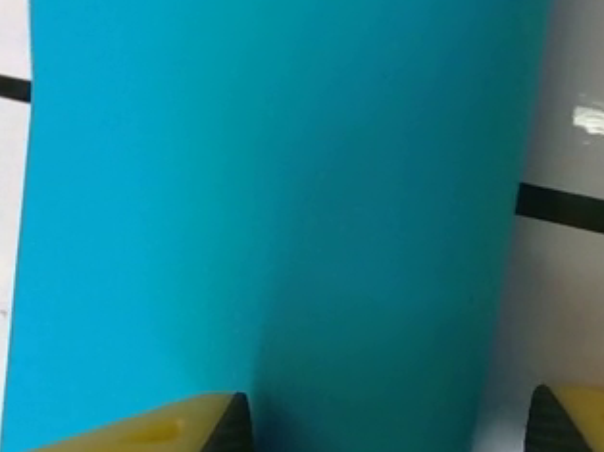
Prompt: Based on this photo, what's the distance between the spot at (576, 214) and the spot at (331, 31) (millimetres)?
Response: About 38 mm.

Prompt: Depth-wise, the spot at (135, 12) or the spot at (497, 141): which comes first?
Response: The spot at (497, 141).

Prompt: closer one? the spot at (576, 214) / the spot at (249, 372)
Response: The spot at (576, 214).

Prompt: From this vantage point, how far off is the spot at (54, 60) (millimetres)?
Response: About 128 mm.

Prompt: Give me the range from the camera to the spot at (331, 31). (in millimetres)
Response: About 95 mm.

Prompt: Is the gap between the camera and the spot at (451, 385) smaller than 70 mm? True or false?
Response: False.

